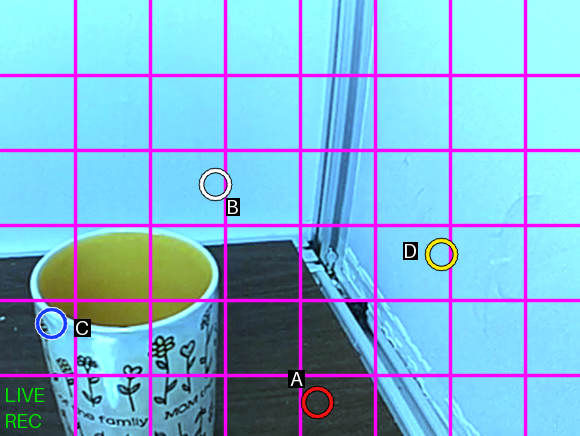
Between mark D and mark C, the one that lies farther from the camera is mark D.
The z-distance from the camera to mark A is 32 cm.
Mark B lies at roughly 50 cm from the camera.
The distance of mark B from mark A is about 25 cm.
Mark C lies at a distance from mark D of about 28 cm.
